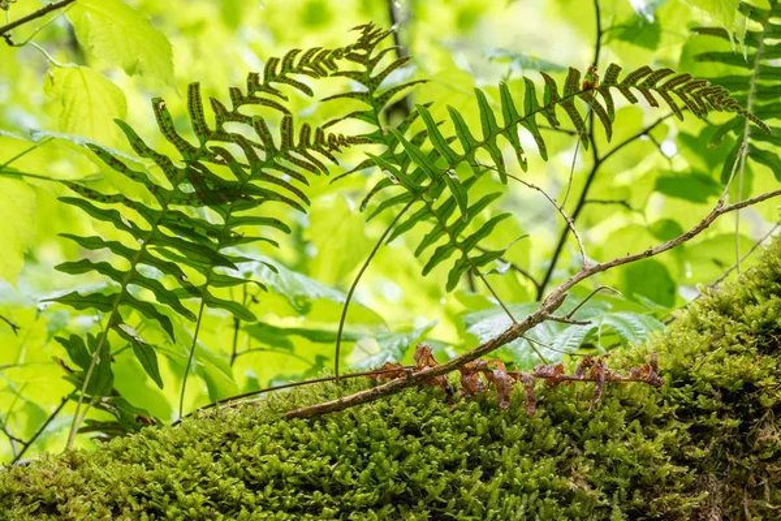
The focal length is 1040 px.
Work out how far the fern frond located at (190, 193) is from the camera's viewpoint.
0.471 m
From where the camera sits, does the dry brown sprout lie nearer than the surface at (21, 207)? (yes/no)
Yes
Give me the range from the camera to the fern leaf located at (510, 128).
0.460 m
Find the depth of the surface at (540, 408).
0.439 m
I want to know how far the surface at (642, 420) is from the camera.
0.440 m
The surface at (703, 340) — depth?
0.465 m
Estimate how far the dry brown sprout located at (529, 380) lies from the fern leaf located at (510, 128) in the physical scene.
0.112 m
